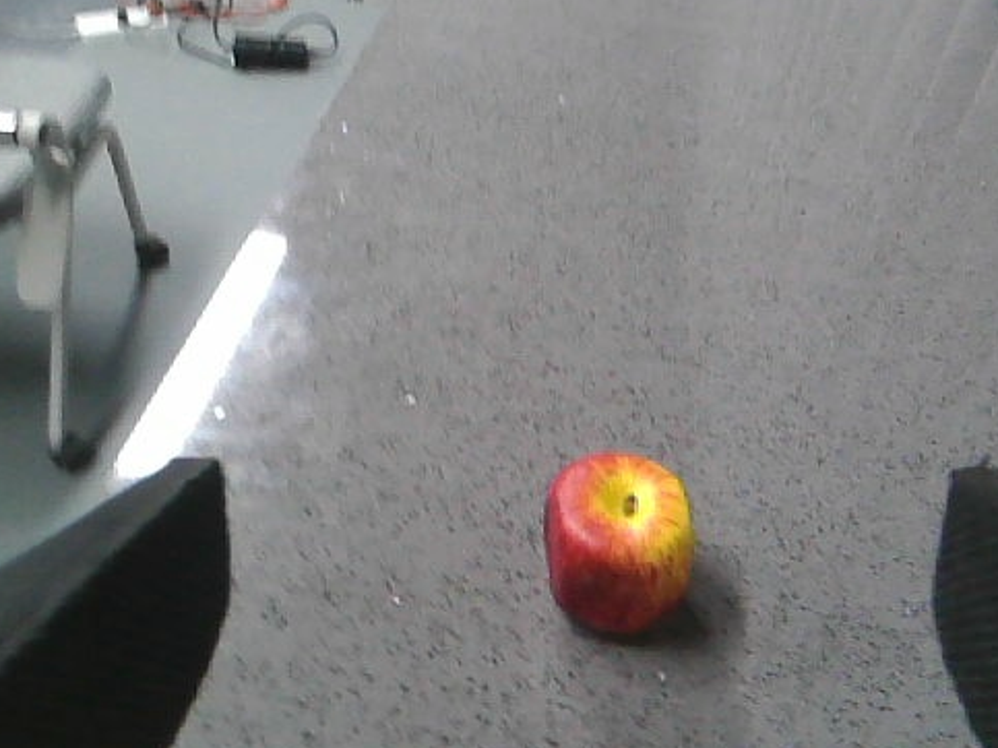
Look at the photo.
How far into the scene is the small round red-and-yellow apple at (620, 542), counting from the camera?
Around 433 mm
How far into the scene is the grey speckled stone table at (658, 189), counting from the camera?
Around 787 mm
Does the small round red-and-yellow apple at (620, 542) measure less than 30 mm from side to side? True or false?
False
how far away is the small round red-and-yellow apple at (620, 542) from the grey speckled stone table at (658, 189)
Around 400 mm
